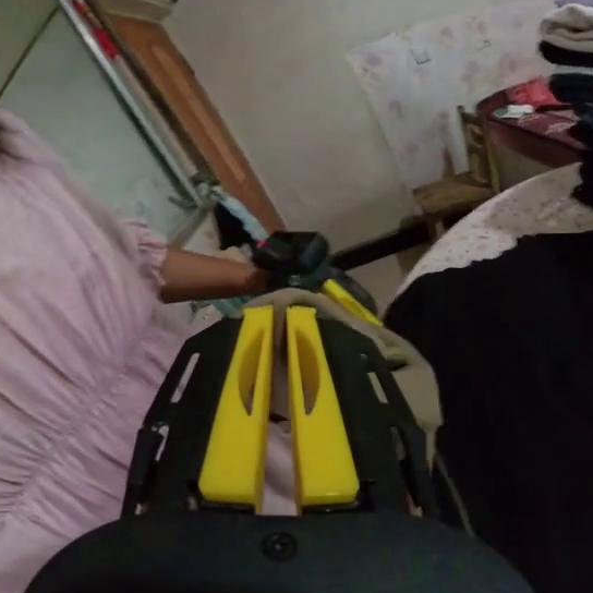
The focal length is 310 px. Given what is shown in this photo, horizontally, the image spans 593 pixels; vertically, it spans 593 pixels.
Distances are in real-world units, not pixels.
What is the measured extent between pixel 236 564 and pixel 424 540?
0.034 metres

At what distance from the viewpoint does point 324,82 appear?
5.247 feet

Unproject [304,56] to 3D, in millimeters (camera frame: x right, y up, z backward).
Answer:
(71, 1423, -1502)

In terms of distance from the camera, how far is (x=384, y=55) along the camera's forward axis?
1497 millimetres

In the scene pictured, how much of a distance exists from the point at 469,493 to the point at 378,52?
2105 millimetres

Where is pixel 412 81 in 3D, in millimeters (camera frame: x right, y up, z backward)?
(742, 1343, -1581)

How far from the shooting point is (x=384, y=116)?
1716mm

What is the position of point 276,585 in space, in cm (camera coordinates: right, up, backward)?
(-0.2, -4.8, -3.7)

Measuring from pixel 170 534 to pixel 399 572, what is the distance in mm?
42

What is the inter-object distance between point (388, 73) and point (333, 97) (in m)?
0.387

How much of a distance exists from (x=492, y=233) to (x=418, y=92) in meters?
1.489

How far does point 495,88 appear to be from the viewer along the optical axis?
5.091 feet

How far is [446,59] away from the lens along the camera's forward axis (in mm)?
1490

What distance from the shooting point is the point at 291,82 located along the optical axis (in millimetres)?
1598

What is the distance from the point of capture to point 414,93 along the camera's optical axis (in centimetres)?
162.2

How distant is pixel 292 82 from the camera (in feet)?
5.244

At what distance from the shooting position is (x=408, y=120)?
1722 millimetres

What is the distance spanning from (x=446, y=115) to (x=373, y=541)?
7.447 feet
